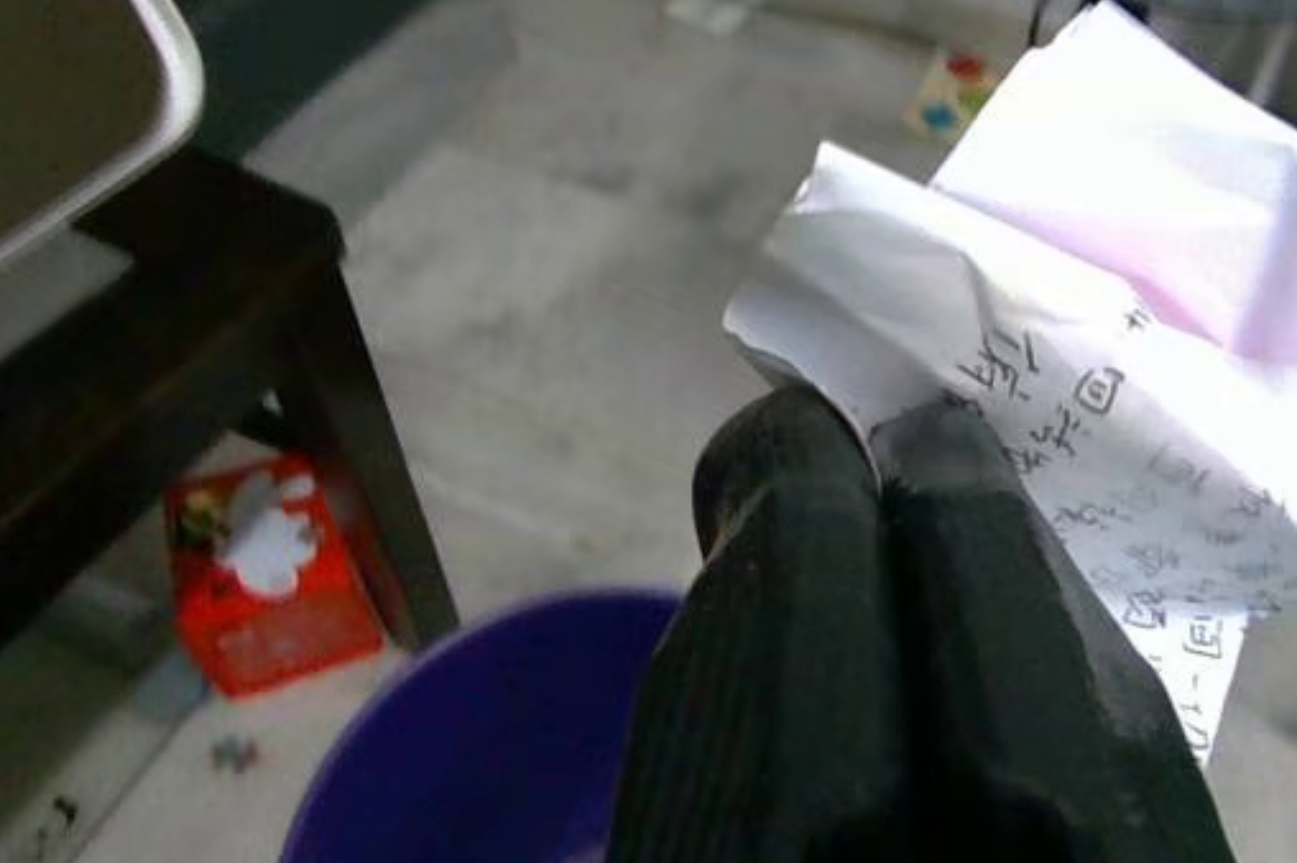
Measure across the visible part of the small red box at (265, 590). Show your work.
Actual size ≈ 15.5 cm
Endpoints: (224, 474), (296, 676)
Apparent size = √((296 - 224)² + (676 - 474)²) = 214 px
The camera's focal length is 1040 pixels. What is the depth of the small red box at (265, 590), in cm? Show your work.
Depth = focal length · actual size / apparent size = 1040 · 15.5 / 214 = 75.3 cm
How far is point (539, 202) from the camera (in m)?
1.08
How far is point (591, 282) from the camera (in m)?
1.02
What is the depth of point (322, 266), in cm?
46.8
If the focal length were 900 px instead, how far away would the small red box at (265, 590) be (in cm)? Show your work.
Depth = focal length · actual size / apparent size = 900 · 15.5 / 214 = 65.2 cm
